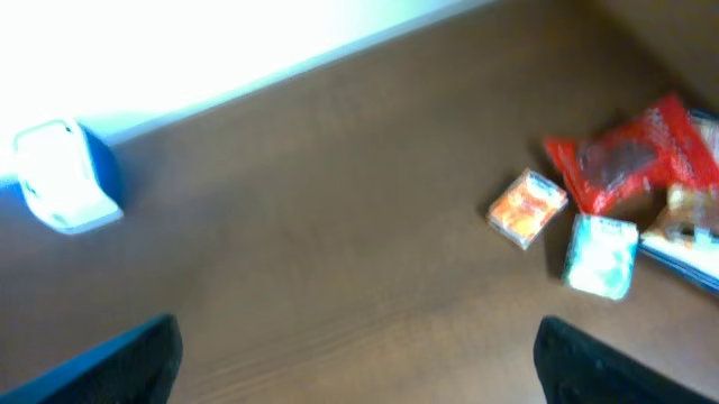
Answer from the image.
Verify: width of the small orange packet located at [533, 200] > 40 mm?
Yes
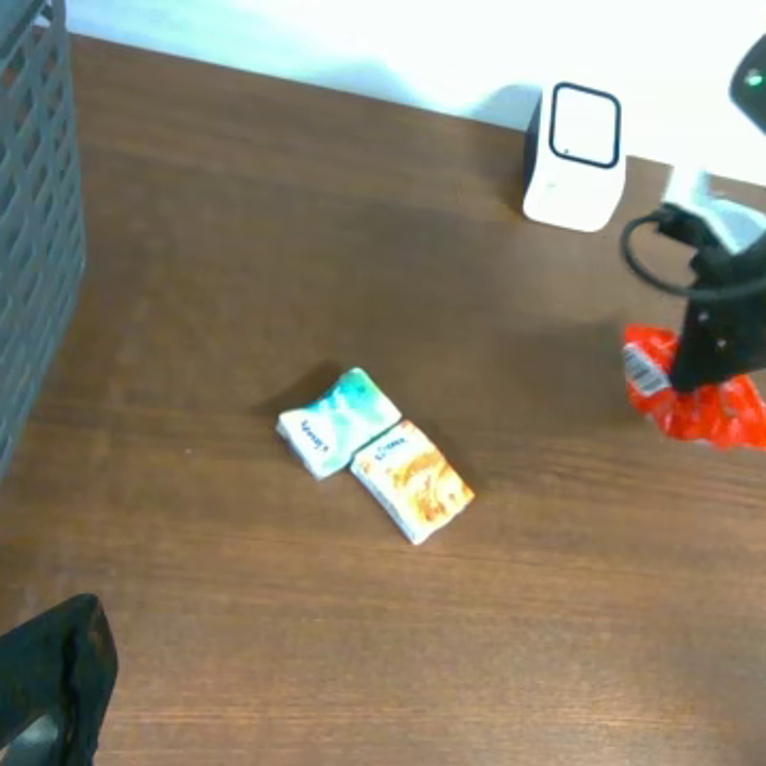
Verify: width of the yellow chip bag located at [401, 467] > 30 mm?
Yes
